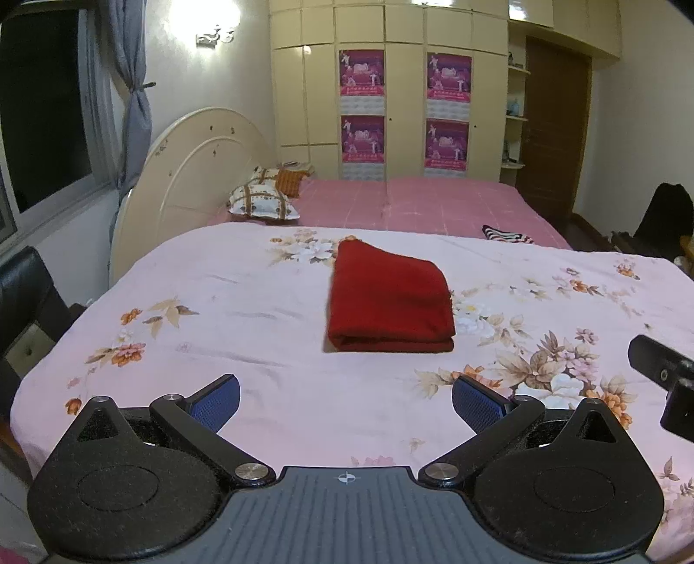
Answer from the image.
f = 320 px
The image puts the wardrobe near x=391, y=87 at a depth of 2.30m.
The camera is separated from the pink floral sheet near x=217, y=304 by 0.64m.
Measured from the camera, the round cream headboard near x=191, y=174 is 1.50m away.
The distance between the lens and the folded red cloth near x=388, y=302 is 0.58m.
Of the pink cover near x=412, y=204 and the brown door near x=551, y=130, the camera is closer to the pink cover.
Between pixel x=420, y=432 and pixel x=139, y=232, the nearer to the camera turns out to be pixel x=420, y=432.
The direct distance between pixel x=420, y=432 and the round cream headboard near x=191, y=174 works out to 1.67m.
